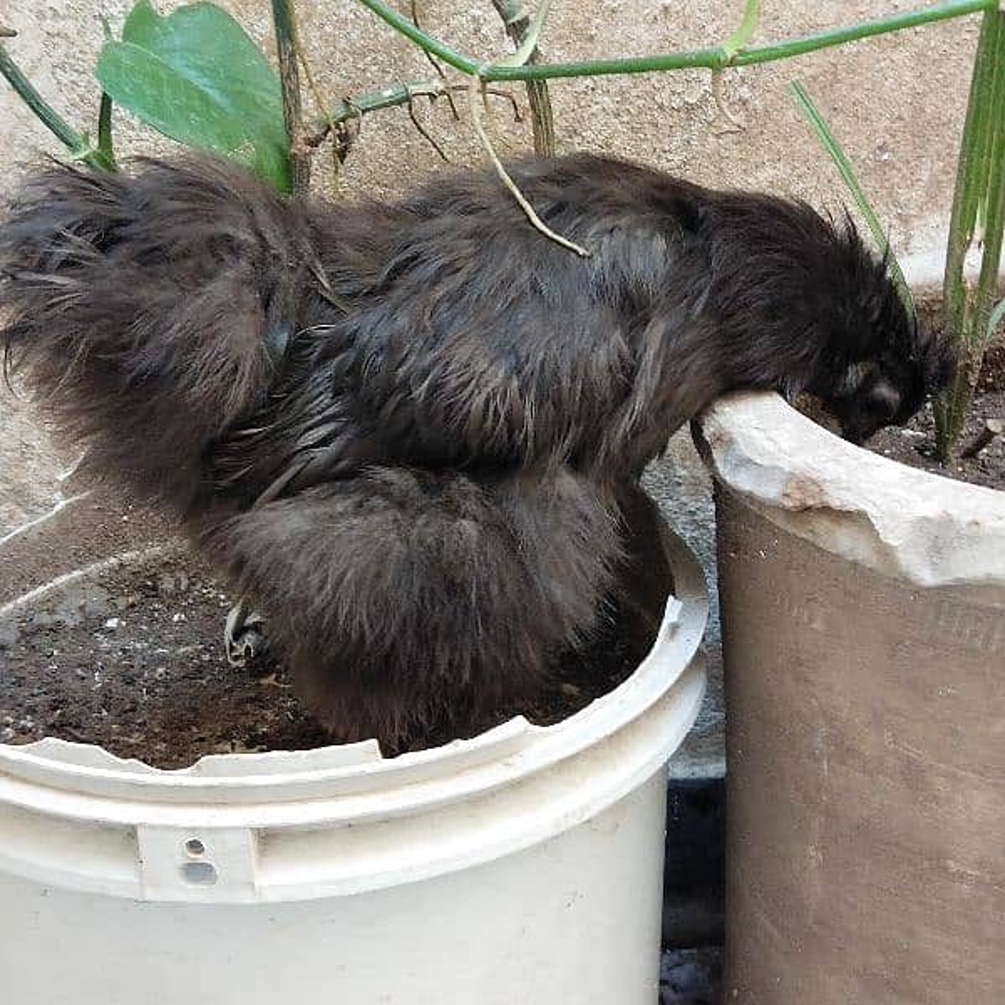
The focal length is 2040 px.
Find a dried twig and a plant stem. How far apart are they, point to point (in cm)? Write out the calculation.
Dried twig: pixel (505, 175), depth ≈ 80.0 cm
Plant stem: pixel (106, 131), depth ≈ 87.8 cm
Gap in the image plane ≈ 17.4 cm
Depth gap = 87.8 − 80.0 = 7.8 cm
Straight-line distance = √(gap in the image plane² + depth gap²) = √(17.4² + 7.8²) = 19.1 cm
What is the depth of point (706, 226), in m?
0.835
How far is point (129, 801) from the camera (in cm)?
73.9
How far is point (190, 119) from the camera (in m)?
0.843
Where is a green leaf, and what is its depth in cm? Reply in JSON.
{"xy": [853, 188], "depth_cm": 91.0}
